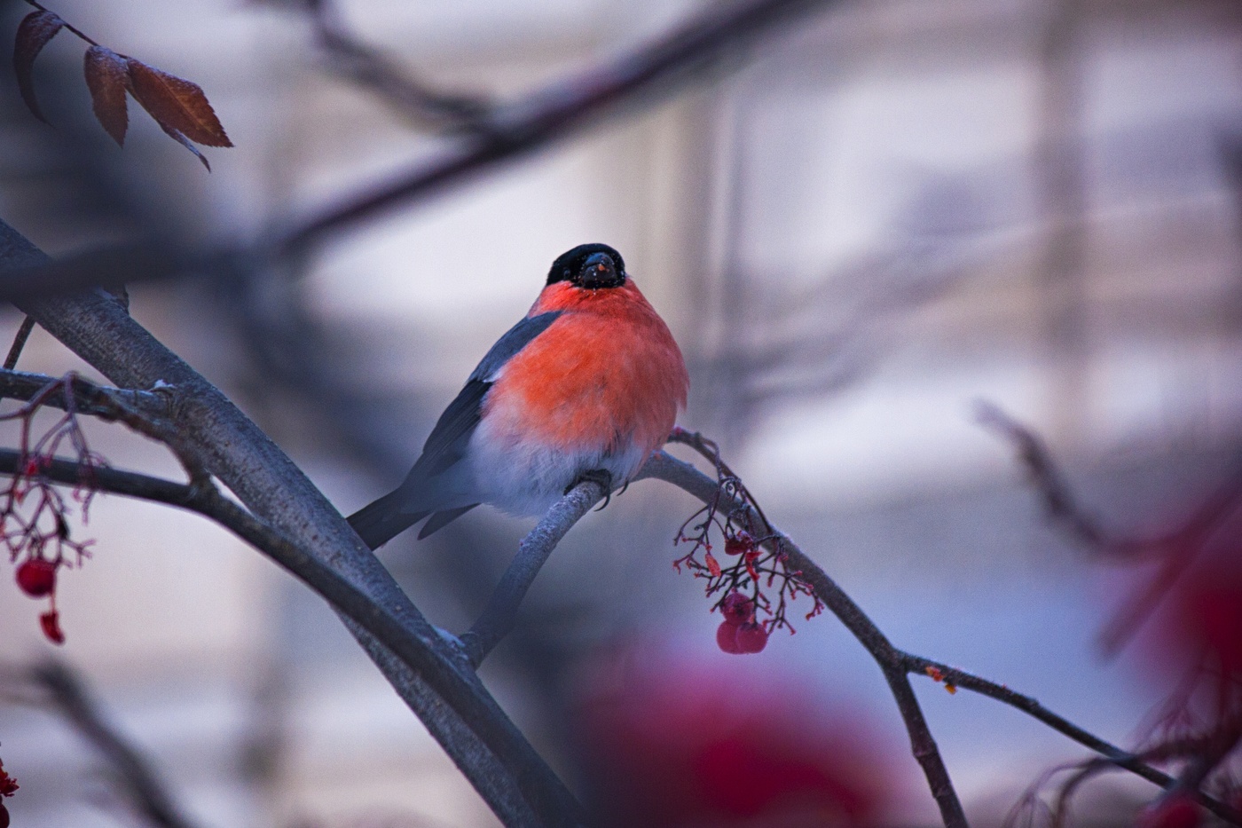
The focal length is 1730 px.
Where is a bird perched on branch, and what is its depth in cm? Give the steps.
Position in the image: (548, 406)
Opposite edges: (372, 548), (655, 311)
Apparent size = sqrt((655 - 372)^2 + (548 - 311)^2) = 369 px
Real size: about 12.0 cm
Distance = focal length * real size / apparent size = 1730 * 12.0 / 369 = 56.3 cm
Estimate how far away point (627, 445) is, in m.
0.536
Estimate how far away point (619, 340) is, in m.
0.553
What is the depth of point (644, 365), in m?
0.546
